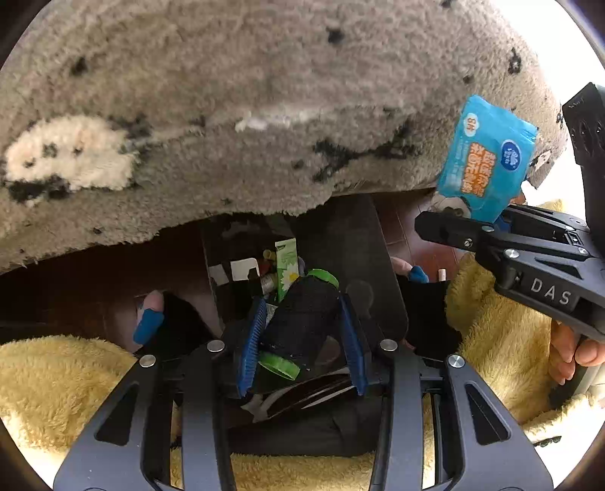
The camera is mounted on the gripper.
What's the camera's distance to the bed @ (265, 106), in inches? 3.5 inches
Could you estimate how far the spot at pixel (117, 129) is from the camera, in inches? 2.6 inches
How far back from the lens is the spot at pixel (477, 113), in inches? 2.9 inches
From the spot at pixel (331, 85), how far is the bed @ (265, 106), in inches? 1.2 inches
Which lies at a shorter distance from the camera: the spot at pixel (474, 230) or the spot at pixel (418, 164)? The spot at pixel (474, 230)
